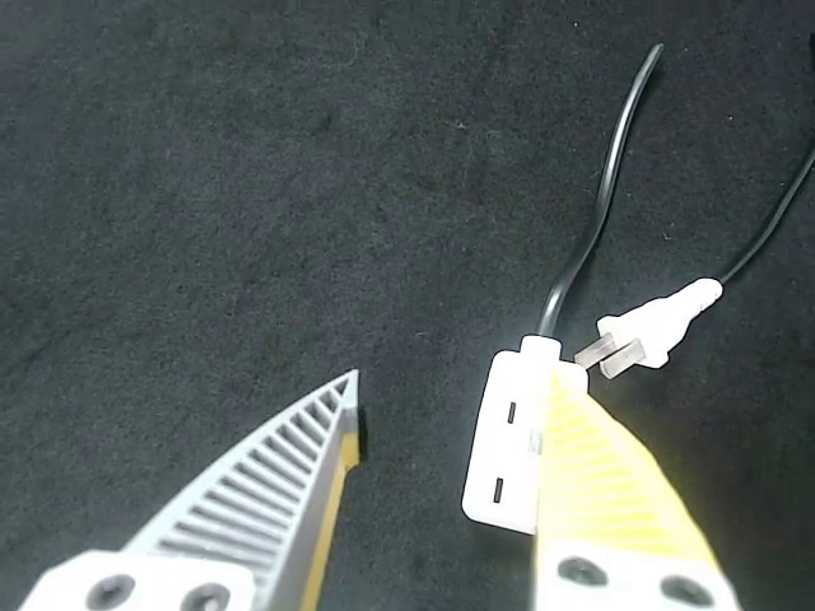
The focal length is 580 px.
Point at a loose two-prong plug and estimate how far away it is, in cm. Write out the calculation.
Pixel: (650, 331)
Endpoints: (641, 306), (664, 364)
Span in pixels = sqrt((664 - 641)**2 + (364 - 306)**2) = 62 px
Physical span ~ 2.0 cm
Distance = focal length * physical span / span in pixels = 580 * 2.0 / 62 = 18.7 cm
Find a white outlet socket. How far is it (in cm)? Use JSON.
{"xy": [510, 434], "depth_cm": 16.0}
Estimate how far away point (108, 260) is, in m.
0.20
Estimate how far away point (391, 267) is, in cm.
19.9
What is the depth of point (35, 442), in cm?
18.4
